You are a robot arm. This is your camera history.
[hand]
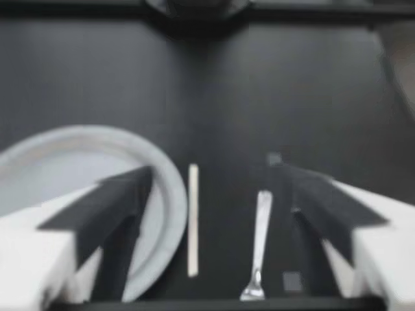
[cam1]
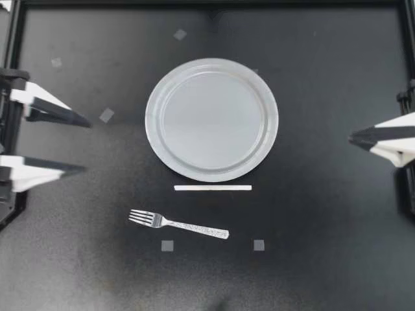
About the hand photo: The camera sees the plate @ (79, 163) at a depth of 51.7 cm.
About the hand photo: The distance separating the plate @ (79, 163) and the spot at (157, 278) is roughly 18.2 cm.
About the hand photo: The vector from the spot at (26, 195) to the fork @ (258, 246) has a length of 27.7 cm.
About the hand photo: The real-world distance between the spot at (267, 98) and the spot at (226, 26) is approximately 17.5 cm.
